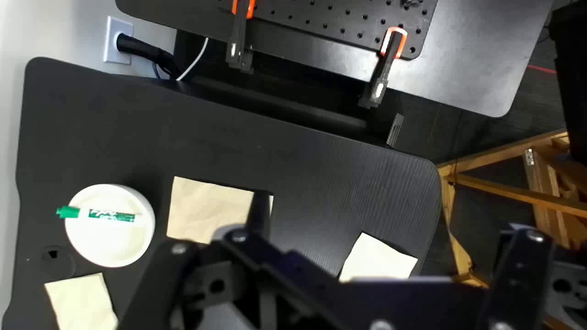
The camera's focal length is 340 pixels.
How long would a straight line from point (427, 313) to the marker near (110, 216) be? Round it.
0.56 m
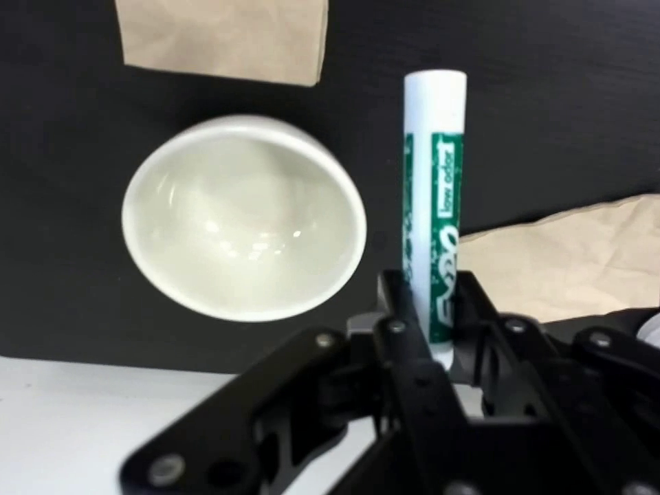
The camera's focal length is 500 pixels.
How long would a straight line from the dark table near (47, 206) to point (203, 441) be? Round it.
0.29 m
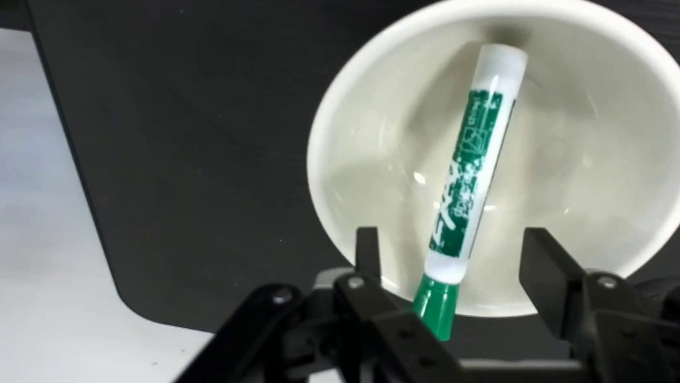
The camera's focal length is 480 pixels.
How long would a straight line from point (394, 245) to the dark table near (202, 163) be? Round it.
0.12 m
